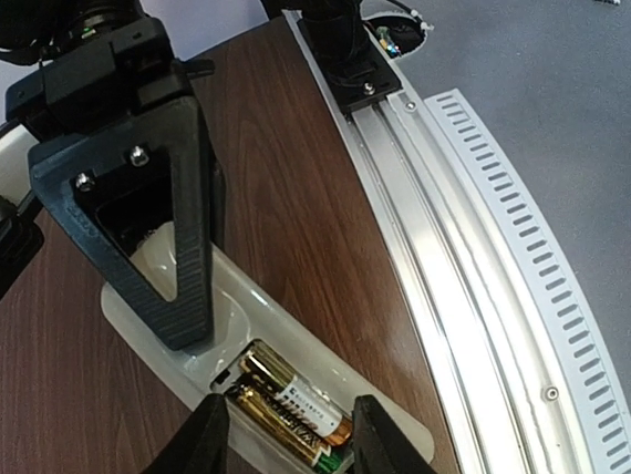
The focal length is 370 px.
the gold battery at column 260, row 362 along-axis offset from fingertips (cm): 1.8
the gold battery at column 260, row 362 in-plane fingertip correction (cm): left: 0.9 and up: 0.2
